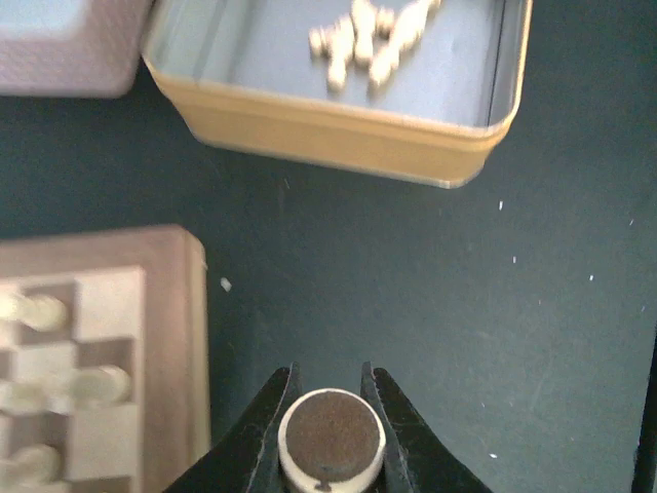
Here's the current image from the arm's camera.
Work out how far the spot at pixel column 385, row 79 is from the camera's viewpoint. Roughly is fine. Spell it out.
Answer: ten inches
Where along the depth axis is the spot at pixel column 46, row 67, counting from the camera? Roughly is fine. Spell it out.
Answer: nine inches
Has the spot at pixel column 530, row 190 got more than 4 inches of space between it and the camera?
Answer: yes
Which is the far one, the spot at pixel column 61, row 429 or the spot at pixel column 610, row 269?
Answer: the spot at pixel column 610, row 269
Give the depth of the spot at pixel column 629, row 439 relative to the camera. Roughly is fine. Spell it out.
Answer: eight inches
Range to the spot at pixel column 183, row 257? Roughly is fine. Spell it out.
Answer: eight inches
